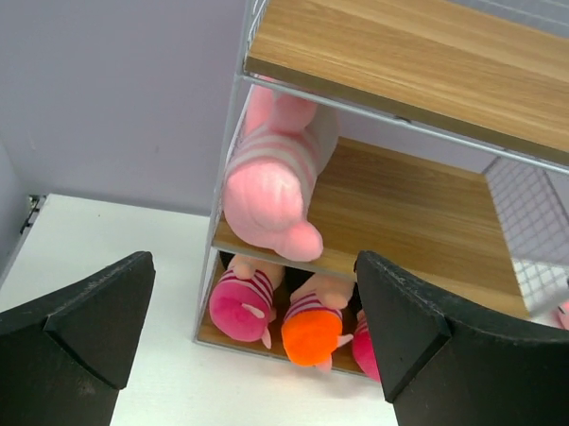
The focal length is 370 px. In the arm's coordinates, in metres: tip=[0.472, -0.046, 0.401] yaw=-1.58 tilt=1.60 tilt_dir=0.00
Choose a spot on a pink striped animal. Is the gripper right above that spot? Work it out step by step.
Pink striped animal: pixel (271, 183)
Going straight down, the gripper lands: below the picture
Offset right in the picture ≈ 0.015 m
Offset up in the picture ≈ 0.084 m
Picture right, in the arm's axes = (cos(yaw), sin(yaw)) = (cos(-1.58), sin(-1.58)) = (-0.009, -1.000)
Picture up, in the arm's axes = (-sin(yaw), cos(yaw)) = (1.000, -0.009)
Move = offset right · picture right + offset up · picture up = 0.015 · (-0.009, -1.000) + 0.084 · (1.000, -0.009) = (0.084, -0.016) m
Target = tip + move = (0.472, -0.046) + (0.084, -0.016) = (0.556, -0.062) m
Distance to move = √(0.084² + (-0.016)²) = 0.086 m
Lined up (within 0.02 m)? 0.086 ≥ 0.02, so no
